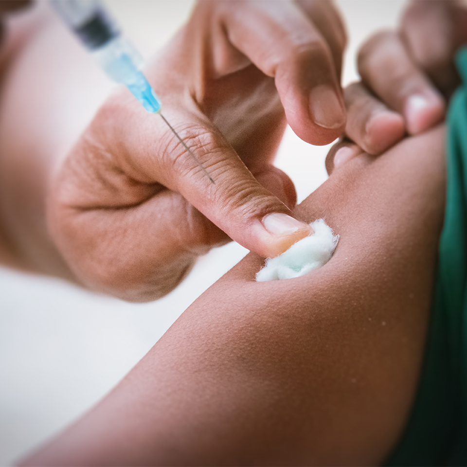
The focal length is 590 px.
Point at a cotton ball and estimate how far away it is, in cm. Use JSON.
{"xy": [302, 255], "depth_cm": 16.9}
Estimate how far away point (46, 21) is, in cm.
18.5
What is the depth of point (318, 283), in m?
0.17
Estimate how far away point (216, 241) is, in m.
0.16
